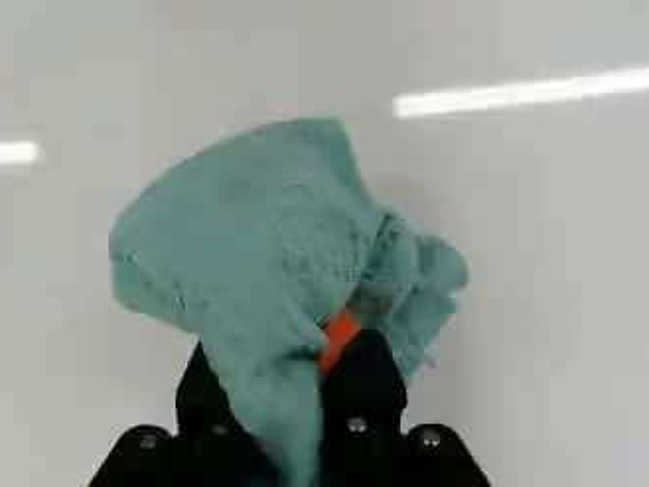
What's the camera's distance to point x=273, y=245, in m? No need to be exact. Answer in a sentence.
The camera is 0.12 m from point x=273, y=245.
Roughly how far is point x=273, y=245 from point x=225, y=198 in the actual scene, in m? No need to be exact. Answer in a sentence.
I'd say 0.02 m.
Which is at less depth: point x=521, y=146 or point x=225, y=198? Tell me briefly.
point x=225, y=198
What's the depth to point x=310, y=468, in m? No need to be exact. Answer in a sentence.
The depth is 0.11 m.
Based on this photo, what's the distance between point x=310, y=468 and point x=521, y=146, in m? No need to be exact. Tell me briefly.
Approximately 0.28 m.
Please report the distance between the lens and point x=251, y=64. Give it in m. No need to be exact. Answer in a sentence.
Its depth is about 0.32 m.
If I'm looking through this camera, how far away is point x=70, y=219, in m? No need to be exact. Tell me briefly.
Looks like 0.29 m.
